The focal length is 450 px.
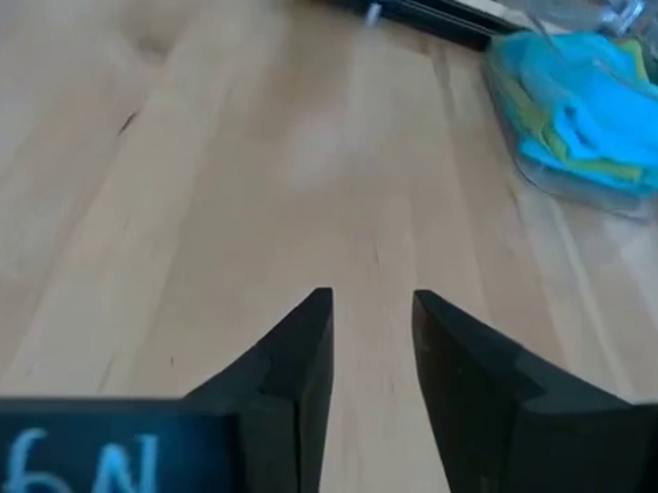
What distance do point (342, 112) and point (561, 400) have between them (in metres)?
0.326

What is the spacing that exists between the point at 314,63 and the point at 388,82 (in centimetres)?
7.2

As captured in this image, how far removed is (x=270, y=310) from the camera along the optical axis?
228 mm

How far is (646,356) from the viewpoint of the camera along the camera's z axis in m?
0.294

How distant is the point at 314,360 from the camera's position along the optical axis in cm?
7.1

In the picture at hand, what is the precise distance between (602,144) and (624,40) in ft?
0.639

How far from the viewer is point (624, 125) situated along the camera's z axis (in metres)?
0.363

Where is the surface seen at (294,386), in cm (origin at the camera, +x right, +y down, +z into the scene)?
(-0.5, 2.0, 6.2)

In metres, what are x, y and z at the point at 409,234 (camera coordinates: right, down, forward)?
(0.053, -0.008, 0.295)

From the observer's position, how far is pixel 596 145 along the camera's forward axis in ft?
1.200

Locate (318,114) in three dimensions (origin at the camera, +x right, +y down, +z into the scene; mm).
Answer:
(-8, -103, 348)

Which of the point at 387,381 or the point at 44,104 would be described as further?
the point at 44,104

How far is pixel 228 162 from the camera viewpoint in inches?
11.18

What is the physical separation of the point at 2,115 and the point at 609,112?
0.431 m

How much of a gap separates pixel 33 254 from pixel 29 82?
0.133 m

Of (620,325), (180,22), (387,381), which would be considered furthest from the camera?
(180,22)

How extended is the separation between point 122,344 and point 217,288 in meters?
0.051

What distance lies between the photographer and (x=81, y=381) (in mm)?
181

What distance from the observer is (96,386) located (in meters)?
0.181

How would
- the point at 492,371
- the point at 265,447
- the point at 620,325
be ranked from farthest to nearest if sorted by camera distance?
the point at 620,325, the point at 492,371, the point at 265,447

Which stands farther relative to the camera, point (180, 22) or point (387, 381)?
point (180, 22)

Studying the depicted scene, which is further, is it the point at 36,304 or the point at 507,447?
the point at 36,304

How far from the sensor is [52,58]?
29.4 cm
